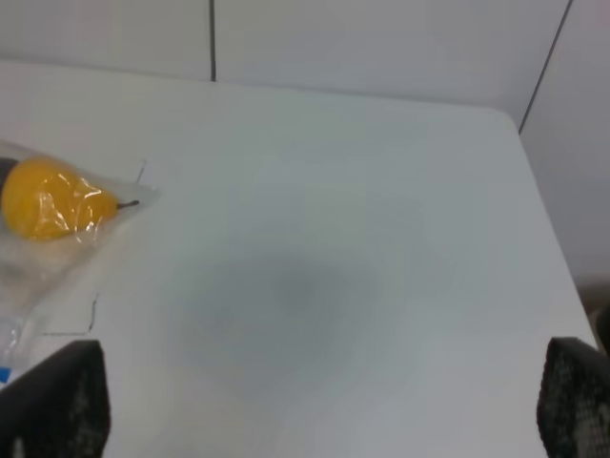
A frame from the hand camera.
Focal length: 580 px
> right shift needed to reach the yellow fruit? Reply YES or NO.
NO
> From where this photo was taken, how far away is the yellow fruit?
49.5 centimeters
